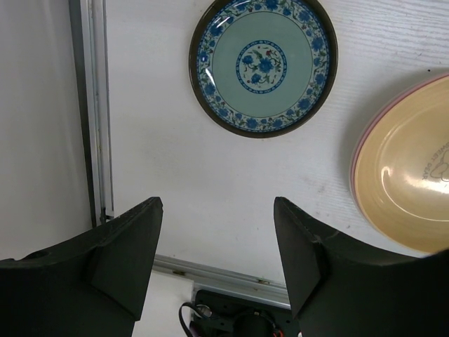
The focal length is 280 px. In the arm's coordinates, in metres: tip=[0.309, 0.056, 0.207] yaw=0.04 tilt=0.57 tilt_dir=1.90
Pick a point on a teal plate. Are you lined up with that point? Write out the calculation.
Teal plate: at (263, 64)
Spot straight below the gripper: (248, 136)
Error right in the picture ≈ 0.012 m
Error up in the picture ≈ 0.075 m
Picture right, in the arm's axes = (cos(yaw), sin(yaw)) = (cos(0.04), sin(0.04)) = (0.999, 0.040)
Picture up, in the arm's axes = (-sin(yaw), cos(yaw)) = (-0.040, 0.999)
Move = error right * picture right + error up * picture up = 0.012 * (0.999, 0.040) + 0.075 * (-0.040, 0.999) = (0.009, 0.075) m
Goal = tip + move = (0.309, 0.056) + (0.009, 0.075) = (0.318, 0.131) m
Distance to move = sqrt(0.009^2 + 0.075^2) = 0.076 m
Lined up (within 0.02 m)? 0.076 >= 0.02, so no
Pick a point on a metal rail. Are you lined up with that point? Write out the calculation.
Metal rail: at (95, 105)
Spot straight below the gripper: (248, 136)
Error right in the picture ≈ -0.208 m
Error up in the picture ≈ 0.027 m
Picture right, in the arm's axes = (cos(yaw), sin(yaw)) = (cos(0.04), sin(0.04)) = (0.999, 0.040)
Picture up, in the arm's axes = (-sin(yaw), cos(yaw)) = (-0.040, 0.999)
Move = error right * picture right + error up * picture up = -0.208 * (0.999, 0.040) + 0.027 * (-0.040, 0.999) = (-0.209, 0.019) m
Goal = tip + move = (0.309, 0.056) + (-0.209, 0.019) = (0.100, 0.075) m
Distance to move = sqrt((-0.209)^2 + 0.019^2) = 0.210 m
Lined up (within 0.02 m)? 0.210 >= 0.02, so no
